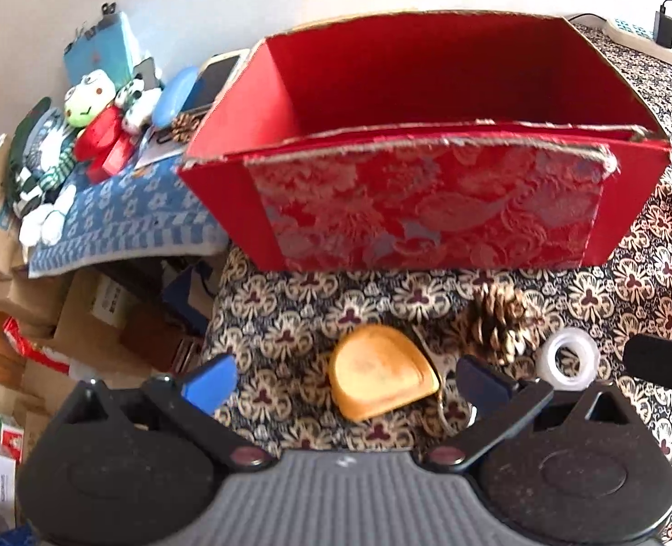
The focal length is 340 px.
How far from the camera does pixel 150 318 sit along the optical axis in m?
1.06

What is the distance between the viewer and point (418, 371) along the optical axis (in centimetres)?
19.2

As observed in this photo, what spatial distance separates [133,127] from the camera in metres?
0.48

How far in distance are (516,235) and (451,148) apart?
0.08 meters

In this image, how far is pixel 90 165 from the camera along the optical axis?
1.675 ft

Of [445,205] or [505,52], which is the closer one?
[445,205]

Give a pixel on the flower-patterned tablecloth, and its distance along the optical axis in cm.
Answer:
(293, 318), 25.5 cm

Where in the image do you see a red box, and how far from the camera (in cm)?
[429, 209], 17.9 cm

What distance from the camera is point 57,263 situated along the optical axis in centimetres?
46.5

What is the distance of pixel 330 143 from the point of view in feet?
0.51

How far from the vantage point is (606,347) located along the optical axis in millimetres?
176

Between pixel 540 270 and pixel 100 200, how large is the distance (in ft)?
2.06

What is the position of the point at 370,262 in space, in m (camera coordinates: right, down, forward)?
(0.025, -0.008, 0.240)

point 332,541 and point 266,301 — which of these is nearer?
point 332,541

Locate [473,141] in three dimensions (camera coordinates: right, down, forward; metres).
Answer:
(0.060, -0.058, 0.132)

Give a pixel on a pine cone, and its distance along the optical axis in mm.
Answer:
(502, 327), 171 mm

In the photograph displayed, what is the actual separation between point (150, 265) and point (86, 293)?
0.30 meters

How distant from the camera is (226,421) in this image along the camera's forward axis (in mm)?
228

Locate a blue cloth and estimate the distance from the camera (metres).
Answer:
(125, 218), 0.417 metres

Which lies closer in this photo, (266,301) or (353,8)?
(266,301)

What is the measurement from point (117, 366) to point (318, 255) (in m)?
1.18
